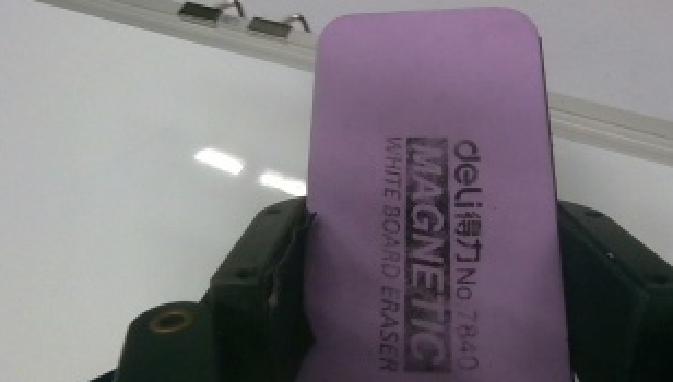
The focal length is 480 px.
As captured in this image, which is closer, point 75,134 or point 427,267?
point 427,267

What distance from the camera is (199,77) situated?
0.201 meters

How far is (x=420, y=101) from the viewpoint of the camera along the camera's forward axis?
0.293ft

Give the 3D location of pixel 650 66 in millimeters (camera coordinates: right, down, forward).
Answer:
(129, -51, 185)

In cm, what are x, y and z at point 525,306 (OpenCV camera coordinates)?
(3.1, 1.9, 7.6)

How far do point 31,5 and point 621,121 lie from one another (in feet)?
0.851

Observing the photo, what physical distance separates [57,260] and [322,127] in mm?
129

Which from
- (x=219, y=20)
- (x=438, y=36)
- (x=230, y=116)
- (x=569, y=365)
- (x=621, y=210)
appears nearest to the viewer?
(x=569, y=365)

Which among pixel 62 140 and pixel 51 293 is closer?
pixel 51 293

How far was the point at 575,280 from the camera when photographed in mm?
75

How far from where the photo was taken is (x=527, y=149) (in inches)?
3.27

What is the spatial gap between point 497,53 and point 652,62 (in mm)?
141

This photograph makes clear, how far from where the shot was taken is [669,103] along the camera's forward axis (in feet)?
0.577

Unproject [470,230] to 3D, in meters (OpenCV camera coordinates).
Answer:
(0.023, 0.007, 0.080)

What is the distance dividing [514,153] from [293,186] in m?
0.101

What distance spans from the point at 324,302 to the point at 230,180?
4.07 inches

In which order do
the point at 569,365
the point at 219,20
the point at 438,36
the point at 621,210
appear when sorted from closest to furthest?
the point at 569,365
the point at 438,36
the point at 621,210
the point at 219,20

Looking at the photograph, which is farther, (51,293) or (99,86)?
(99,86)

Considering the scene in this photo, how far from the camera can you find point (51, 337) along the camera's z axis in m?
0.161

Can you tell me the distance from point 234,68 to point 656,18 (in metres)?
0.181

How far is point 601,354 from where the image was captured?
0.225 feet

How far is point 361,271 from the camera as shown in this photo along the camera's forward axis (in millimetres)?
83

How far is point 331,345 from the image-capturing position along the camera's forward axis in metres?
0.081
